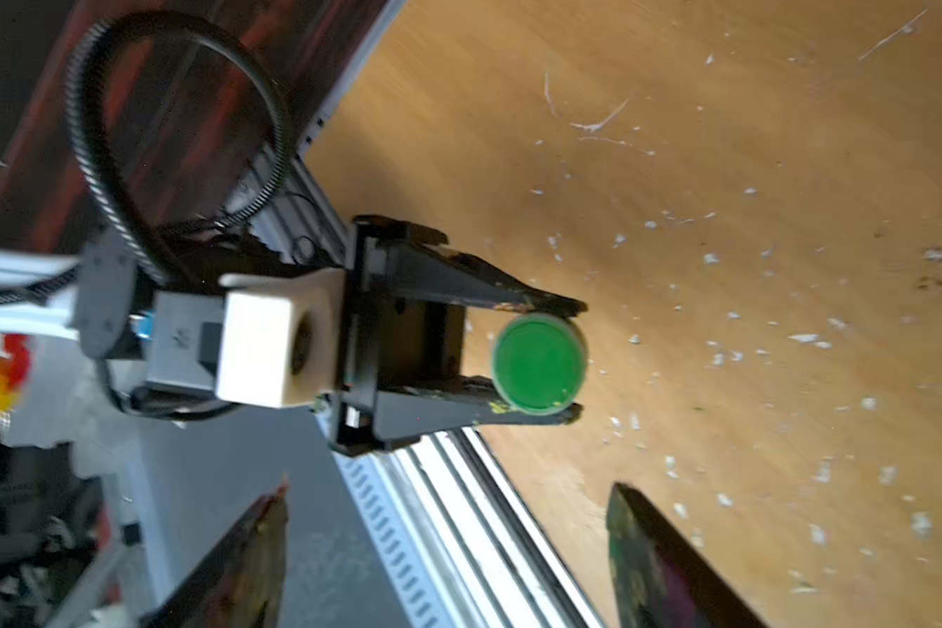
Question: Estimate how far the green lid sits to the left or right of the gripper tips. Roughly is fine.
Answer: 4 cm right or so.

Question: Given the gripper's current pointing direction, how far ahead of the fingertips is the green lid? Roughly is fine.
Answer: 7 cm more.

